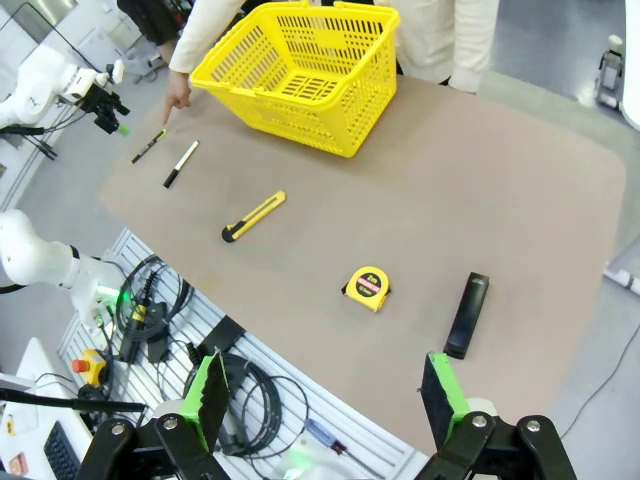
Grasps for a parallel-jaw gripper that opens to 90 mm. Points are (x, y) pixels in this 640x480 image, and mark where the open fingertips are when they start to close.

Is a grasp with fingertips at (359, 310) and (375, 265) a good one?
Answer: Yes

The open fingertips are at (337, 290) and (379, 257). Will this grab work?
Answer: No

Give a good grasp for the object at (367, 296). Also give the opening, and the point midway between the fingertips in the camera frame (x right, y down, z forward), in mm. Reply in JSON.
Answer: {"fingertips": [[347, 305], [391, 272]], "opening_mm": 83, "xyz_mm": [75, 62, 550]}

